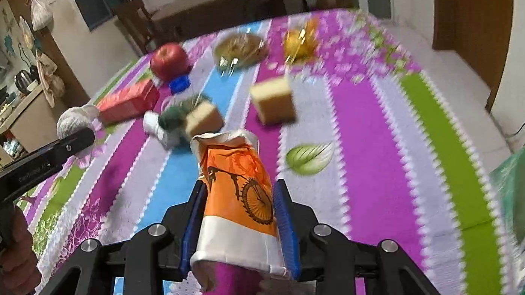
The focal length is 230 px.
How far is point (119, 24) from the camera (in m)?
1.755
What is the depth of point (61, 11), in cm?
112.4
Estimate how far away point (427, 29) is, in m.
1.458
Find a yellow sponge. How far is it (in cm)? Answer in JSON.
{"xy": [270, 96], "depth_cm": 23.3}
